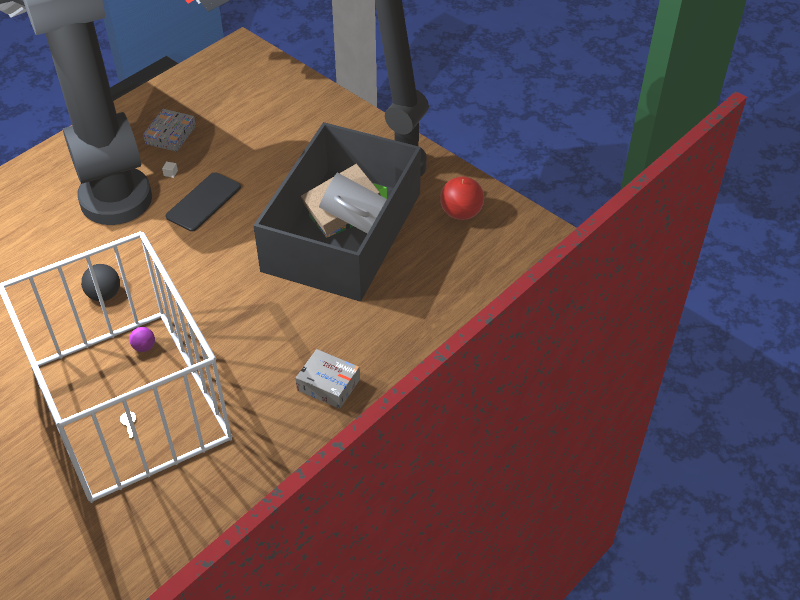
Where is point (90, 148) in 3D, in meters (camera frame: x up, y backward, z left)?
(0.272, -1.955, 0.556)

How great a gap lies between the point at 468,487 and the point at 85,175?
914 millimetres

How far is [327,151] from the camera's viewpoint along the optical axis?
212.8cm

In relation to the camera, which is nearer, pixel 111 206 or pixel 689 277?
pixel 689 277

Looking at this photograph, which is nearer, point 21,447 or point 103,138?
point 21,447

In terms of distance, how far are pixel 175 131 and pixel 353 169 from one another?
42.5 centimetres

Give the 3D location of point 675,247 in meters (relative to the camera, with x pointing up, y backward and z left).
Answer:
(0.085, -1.763, -0.447)

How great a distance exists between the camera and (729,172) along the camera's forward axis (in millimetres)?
3560

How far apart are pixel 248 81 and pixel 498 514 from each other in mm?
1112

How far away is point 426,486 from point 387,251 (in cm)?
63.9

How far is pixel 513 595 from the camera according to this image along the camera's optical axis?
2183mm

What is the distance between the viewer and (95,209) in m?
2.05

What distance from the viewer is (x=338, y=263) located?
1888 mm

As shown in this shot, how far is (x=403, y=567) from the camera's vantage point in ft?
5.21

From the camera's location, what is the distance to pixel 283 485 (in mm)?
1191

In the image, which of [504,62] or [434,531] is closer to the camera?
[434,531]

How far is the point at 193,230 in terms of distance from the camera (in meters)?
2.06
